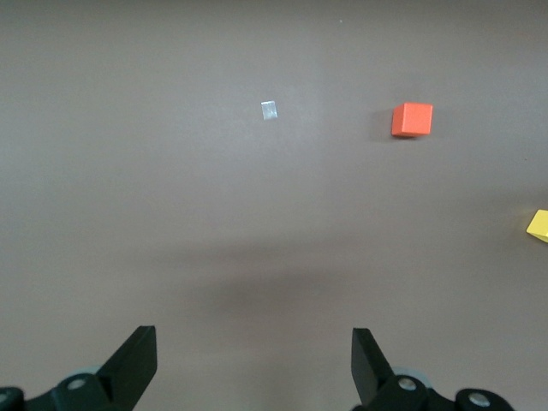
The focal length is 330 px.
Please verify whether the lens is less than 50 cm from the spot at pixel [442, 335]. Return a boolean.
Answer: false
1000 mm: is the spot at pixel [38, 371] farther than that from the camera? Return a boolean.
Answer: false
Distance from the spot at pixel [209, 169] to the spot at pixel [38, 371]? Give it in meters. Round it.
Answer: 0.50 m
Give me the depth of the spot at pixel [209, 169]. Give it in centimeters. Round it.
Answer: 59 cm
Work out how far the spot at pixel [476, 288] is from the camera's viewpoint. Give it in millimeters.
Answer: 647 mm
